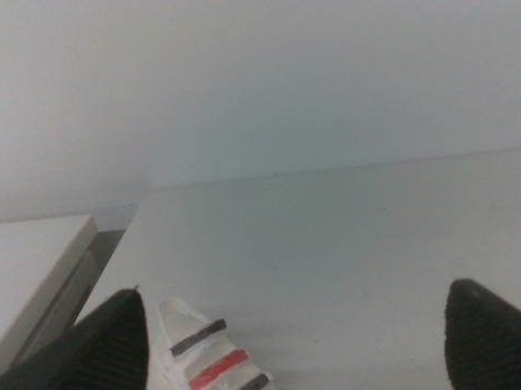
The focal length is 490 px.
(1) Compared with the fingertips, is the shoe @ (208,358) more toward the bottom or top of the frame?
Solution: bottom
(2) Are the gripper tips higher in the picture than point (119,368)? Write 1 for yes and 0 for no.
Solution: 1
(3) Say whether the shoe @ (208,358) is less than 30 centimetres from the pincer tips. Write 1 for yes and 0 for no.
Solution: 1
